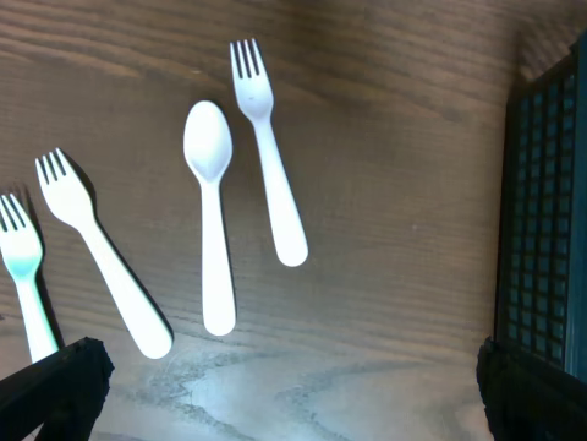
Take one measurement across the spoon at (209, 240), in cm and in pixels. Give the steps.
Physical size: about 16.2 cm
Endpoints: (206, 100), (212, 333)
Size in the image = sqrt((212 - 206)^2 + (333 - 100)^2) = 233 px
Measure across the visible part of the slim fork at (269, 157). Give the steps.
Physical size: about 16.5 cm
Endpoints: (241, 42), (297, 265)
Size in the image = sqrt((297 - 241)^2 + (265 - 42)^2) = 230 px
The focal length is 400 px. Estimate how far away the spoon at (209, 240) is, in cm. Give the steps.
Distance from the camera = focal length * physical size / size in the image = 400 * 16.2 / 233 = 27.8 cm
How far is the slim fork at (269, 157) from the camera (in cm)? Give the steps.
Distance from the camera = focal length * physical size / size in the image = 400 * 16.5 / 230 = 28.7 cm
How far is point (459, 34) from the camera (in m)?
0.300
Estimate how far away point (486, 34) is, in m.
0.302
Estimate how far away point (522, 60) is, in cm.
30.4
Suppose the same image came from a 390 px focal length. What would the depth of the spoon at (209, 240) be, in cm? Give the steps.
Distance from the camera = focal length * physical size / size in the image = 390 * 16.2 / 233 = 27.1 cm
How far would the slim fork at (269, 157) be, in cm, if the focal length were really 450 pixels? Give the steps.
Distance from the camera = focal length * physical size / size in the image = 450 * 16.5 / 230 = 32.3 cm
